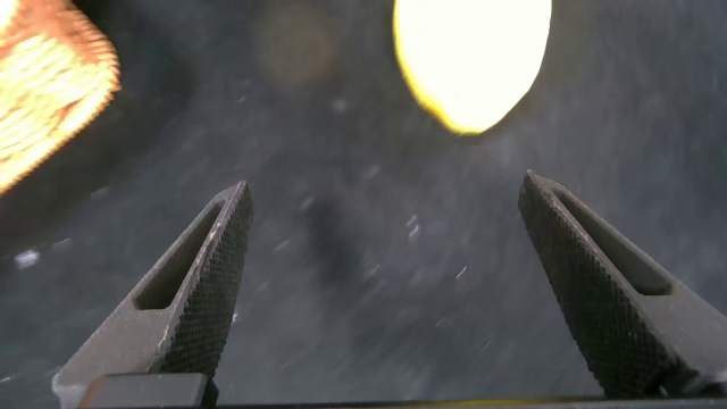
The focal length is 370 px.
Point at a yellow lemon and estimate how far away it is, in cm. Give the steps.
Pixel: (468, 41)
Edges: (401, 67), (540, 67)
Span in the image = 540 - 401 = 139 px
Actual span ≈ 6.2 cm
Distance = focal length * actual span / span in the image = 370 * 6.2 / 139 = 16.5 cm
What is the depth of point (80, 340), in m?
0.16
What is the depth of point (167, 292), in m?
0.08
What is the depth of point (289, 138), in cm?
18.1
